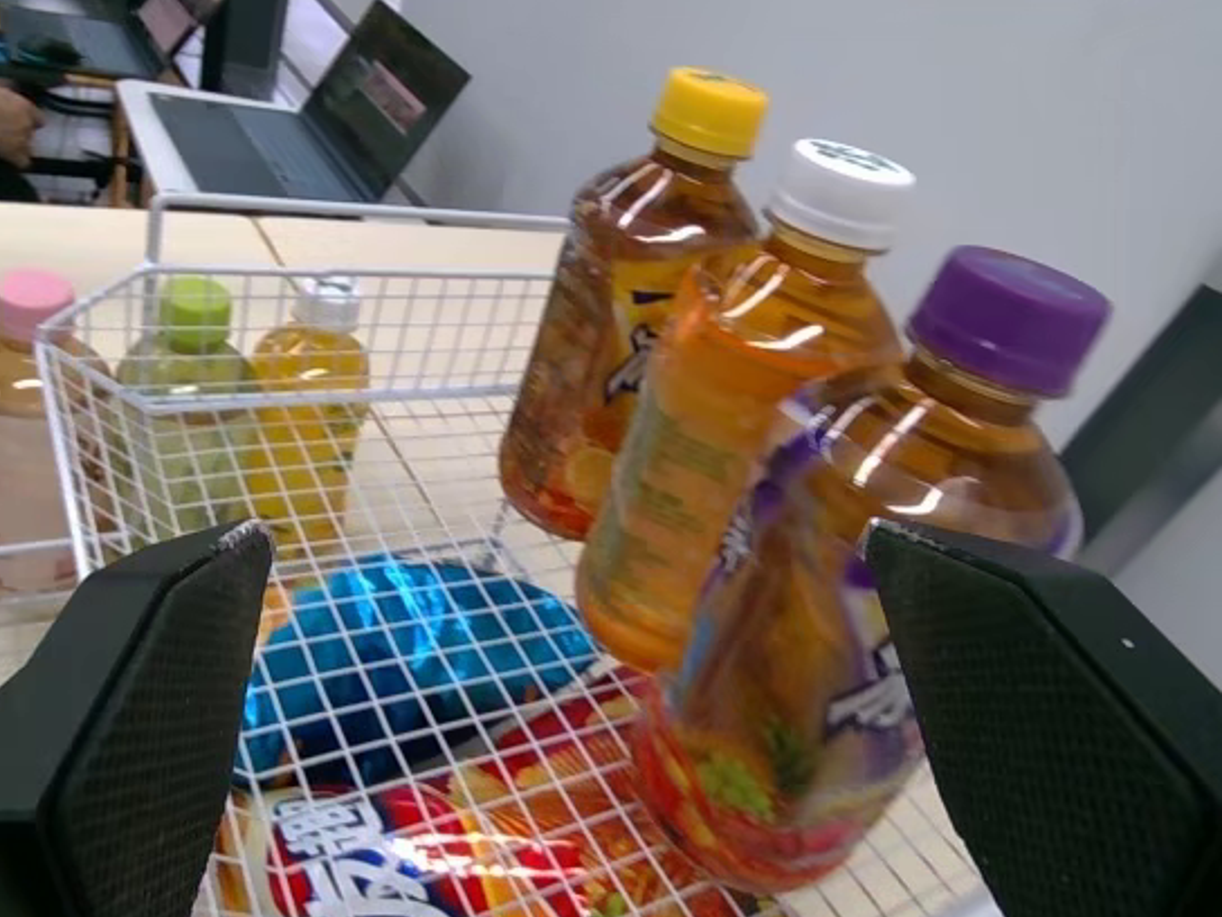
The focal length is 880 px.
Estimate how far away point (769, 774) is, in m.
0.193
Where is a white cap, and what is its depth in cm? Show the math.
Position in the image: (841, 192)
Edges: (784, 170), (899, 216)
Size in pixels = √((899 − 784)² + (216 − 170)²) = 124 px
Actual size ≈ 2.8 cm
Distance = focal length × actual size / size in pixels = 880 × 2.8 / 124 = 19.9 cm
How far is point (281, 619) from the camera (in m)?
0.300
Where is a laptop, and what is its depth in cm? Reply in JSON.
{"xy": [331, 151], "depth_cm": 117.9}
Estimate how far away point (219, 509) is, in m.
0.387
